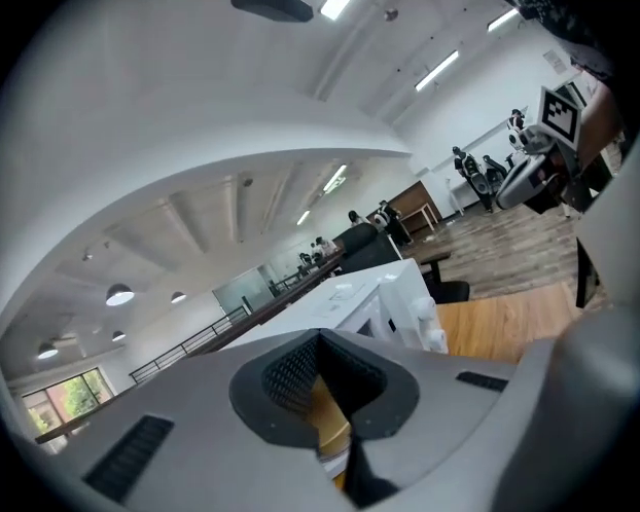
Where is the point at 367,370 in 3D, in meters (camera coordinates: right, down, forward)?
(0.024, 0.056, 0.064)

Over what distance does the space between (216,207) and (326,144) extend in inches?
127.54

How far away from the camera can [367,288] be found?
24.5 cm

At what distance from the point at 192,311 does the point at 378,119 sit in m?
7.30

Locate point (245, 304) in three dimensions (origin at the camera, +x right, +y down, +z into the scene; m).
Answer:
(-2.516, 1.657, 4.838)

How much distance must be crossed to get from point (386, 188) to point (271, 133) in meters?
3.90

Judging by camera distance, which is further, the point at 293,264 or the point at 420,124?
the point at 293,264

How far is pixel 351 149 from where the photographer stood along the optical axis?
6.492 feet

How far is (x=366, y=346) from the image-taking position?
0.08 meters

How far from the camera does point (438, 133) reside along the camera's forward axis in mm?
2621

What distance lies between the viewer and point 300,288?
3.499 ft

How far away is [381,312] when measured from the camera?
0.733ft

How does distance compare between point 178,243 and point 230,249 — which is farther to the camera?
point 230,249

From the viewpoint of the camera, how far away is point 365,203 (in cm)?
465.4

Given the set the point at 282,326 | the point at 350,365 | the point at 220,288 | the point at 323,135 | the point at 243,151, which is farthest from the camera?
the point at 220,288

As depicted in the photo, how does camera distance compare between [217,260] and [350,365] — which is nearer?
[350,365]

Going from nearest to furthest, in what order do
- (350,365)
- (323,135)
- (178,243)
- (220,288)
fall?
(350,365)
(323,135)
(178,243)
(220,288)

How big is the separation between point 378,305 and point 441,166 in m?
4.68

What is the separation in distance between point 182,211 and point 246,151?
9.542 feet

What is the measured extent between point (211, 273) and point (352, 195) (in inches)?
208.15

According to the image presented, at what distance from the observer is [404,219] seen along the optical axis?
426.5 cm

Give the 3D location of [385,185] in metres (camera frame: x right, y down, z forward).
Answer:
(1.946, -2.100, 4.228)

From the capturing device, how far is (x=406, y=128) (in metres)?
3.05
